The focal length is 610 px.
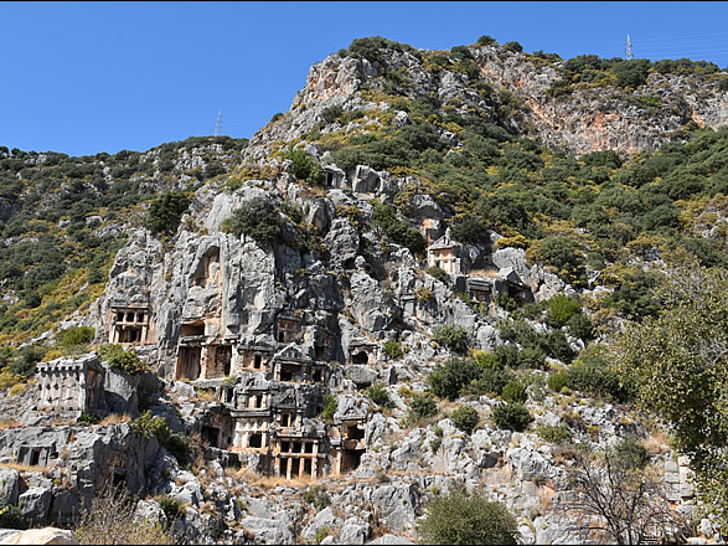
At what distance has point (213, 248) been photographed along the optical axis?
5056cm

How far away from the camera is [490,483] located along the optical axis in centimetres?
3621

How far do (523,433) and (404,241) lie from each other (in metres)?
23.3

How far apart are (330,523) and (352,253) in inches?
969

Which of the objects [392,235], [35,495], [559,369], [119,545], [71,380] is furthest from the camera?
[392,235]

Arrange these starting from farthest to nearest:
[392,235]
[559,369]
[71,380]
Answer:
[392,235] → [559,369] → [71,380]

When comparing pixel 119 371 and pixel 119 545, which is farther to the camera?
pixel 119 371

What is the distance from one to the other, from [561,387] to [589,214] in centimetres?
3043

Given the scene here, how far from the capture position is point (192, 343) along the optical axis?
4799cm

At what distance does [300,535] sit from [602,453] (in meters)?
18.5

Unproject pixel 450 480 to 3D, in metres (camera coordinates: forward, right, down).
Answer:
(36.38, 5.18, 12.38)

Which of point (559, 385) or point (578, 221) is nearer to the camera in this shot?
point (559, 385)

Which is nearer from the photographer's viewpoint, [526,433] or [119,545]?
[119,545]

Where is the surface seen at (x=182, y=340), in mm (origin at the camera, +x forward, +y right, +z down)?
(48097, -14144, 5280)

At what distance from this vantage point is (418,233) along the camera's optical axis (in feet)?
188

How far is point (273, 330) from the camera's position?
47.3m

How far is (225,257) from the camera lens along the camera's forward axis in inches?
1954

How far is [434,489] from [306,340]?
654 inches

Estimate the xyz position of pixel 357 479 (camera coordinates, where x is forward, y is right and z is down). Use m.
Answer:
(39.36, -0.39, 13.28)

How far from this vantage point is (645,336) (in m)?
25.2

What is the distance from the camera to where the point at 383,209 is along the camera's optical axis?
58.1 m

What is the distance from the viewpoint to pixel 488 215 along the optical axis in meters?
61.5

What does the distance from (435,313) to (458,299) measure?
2.19 meters
